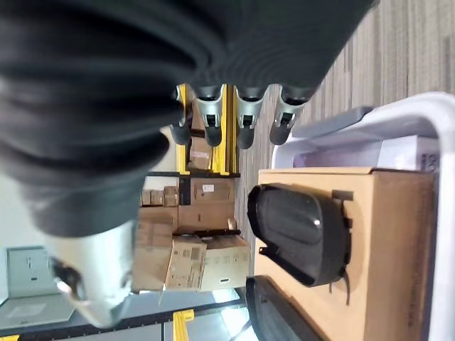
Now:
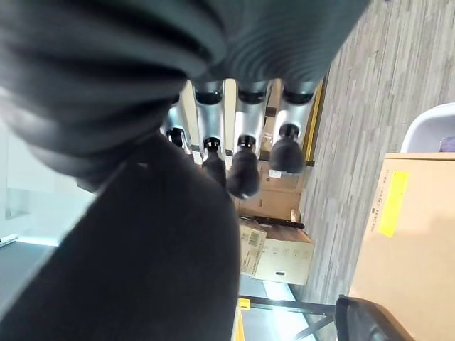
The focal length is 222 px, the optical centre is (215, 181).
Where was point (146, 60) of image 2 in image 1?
on the gripper
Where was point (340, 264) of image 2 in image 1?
hidden
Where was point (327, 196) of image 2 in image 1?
hidden
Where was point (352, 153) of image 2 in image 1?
[265, 163]
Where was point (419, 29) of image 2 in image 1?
hidden
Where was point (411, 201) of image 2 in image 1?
hidden
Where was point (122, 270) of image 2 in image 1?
on the gripper
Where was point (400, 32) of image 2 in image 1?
hidden
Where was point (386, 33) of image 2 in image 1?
hidden
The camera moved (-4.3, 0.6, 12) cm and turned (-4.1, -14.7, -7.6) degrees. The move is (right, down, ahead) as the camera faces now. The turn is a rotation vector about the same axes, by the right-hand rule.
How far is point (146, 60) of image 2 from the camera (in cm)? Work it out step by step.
Same point in image 1: it moves with the camera, so can't triangulate
Depth by eye: about 5.3 cm
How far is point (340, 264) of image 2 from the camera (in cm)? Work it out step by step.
Same point in image 1: hidden, so can't triangulate
Depth by eye: about 128.9 cm
